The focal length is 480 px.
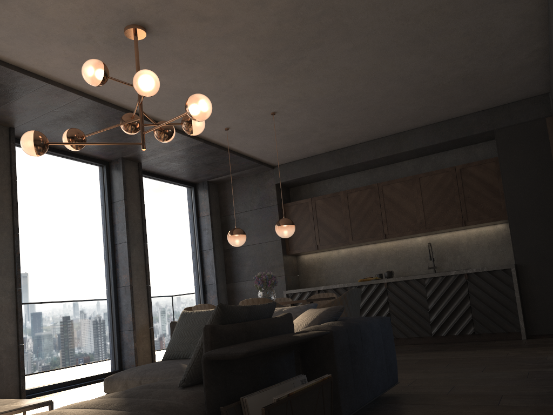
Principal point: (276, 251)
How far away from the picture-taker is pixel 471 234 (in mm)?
6883

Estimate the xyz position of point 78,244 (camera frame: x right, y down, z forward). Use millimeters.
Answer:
(-2581, -88, 6219)

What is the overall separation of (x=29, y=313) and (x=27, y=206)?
1275mm

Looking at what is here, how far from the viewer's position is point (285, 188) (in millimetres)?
8310

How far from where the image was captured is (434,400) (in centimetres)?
322

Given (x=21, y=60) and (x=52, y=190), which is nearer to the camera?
(x=21, y=60)

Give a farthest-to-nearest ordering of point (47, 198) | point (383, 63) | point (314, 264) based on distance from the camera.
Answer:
point (314, 264), point (47, 198), point (383, 63)

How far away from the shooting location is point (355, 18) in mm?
4009

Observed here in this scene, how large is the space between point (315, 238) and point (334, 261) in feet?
1.77

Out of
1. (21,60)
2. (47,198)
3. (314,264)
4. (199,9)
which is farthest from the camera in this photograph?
(314,264)

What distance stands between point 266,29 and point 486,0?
1833 mm

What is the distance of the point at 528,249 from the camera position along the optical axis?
606 cm

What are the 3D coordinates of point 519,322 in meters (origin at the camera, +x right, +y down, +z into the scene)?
(3.06, 0.90, 6.02)

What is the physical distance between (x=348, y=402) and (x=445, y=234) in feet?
16.2

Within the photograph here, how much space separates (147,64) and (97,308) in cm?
336

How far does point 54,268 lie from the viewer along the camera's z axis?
587 centimetres

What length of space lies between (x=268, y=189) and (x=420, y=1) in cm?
452

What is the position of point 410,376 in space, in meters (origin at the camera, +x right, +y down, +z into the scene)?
(1.18, 1.11, 4.23)

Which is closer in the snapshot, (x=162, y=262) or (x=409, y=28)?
(x=409, y=28)

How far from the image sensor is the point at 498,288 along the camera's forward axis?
616 cm

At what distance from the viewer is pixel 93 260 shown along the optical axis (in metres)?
6.38

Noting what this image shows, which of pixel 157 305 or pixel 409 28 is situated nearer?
pixel 409 28

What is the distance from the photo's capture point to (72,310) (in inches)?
236
